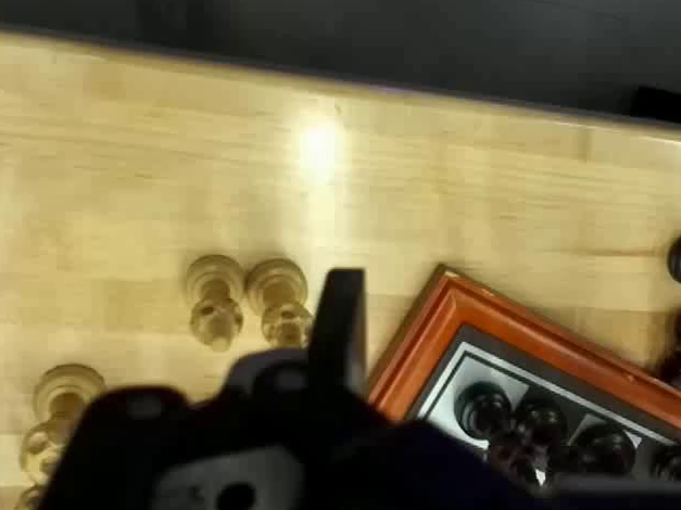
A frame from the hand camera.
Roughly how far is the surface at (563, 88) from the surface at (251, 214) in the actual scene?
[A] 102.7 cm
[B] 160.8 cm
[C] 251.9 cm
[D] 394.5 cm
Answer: A
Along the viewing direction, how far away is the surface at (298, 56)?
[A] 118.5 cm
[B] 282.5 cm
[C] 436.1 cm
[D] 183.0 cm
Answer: A
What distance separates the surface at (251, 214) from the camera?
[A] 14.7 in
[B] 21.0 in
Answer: A
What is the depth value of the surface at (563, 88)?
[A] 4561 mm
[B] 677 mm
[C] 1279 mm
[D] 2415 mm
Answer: C
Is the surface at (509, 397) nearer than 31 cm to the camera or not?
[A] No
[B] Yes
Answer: A
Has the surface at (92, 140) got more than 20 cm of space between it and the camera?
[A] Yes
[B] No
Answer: A
